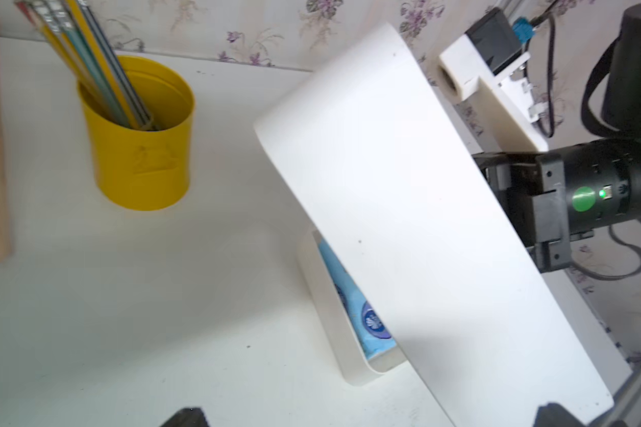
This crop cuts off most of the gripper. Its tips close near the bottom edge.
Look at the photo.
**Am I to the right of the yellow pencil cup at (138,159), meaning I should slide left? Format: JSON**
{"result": true}

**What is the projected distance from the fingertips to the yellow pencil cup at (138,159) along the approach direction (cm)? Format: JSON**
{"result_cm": 24.6}

